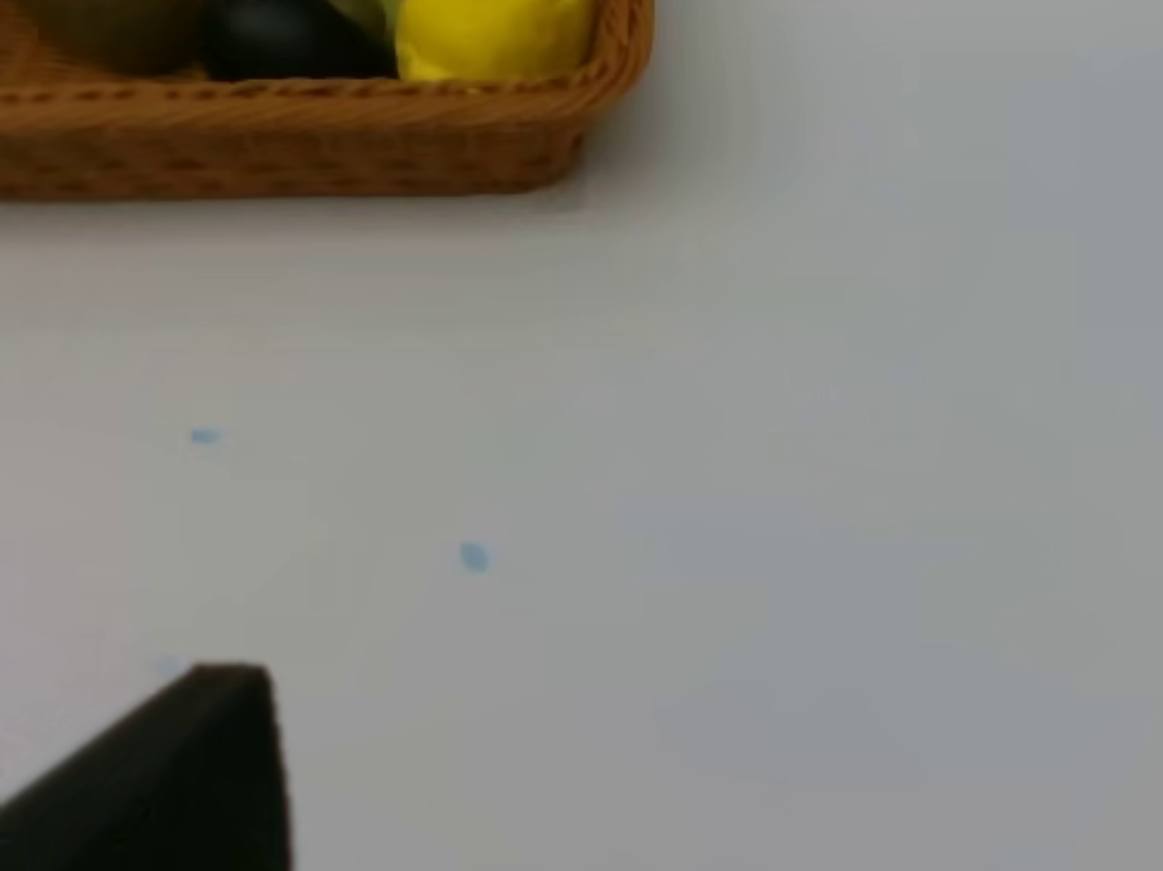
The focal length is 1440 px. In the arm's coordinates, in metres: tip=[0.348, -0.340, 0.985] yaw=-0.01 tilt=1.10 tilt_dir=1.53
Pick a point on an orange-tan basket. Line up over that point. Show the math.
Orange-tan basket: at (291, 133)
Going straight down, the gripper lands: below the image
Error right in the image ≈ -0.147 m
Error up in the image ≈ 0.318 m
Image right, in the arm's axes = (cos(yaw), sin(yaw)) = (cos(-0.01), sin(-0.01)) = (1.000, -0.010)
Image up, in the arm's axes = (-sin(yaw), cos(yaw)) = (0.010, 1.000)
Move = error right * image right + error up * image up = -0.147 * (1.000, -0.010) + 0.318 * (0.010, 1.000) = (-0.144, 0.319) m
New position = tip + move = (0.348, -0.340) + (-0.144, 0.319) = (0.204, -0.021) m
Distance to move = sqrt((-0.144)^2 + 0.319^2) = 0.350 m
Already lined up (within 0.02 m)? 0.350 >= 0.02, so no
